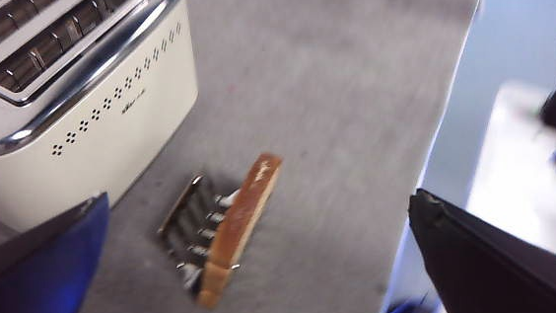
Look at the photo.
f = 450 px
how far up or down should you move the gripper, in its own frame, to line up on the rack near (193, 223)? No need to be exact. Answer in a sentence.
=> In the end effector frame, the vertical misalignment between the approach axis and the rack near (193, 223) is 20 cm down.
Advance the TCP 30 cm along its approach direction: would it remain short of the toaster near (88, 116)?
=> Nope.
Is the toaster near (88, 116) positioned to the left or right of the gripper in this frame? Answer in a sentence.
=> To reach the toaster near (88, 116), the hand has to go left.
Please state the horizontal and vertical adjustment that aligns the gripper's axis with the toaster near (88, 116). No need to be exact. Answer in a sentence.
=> In the gripper frame, pointing the fingers straight at the toaster near (88, 116) calls for a shift of 14 cm left and 5 cm down.
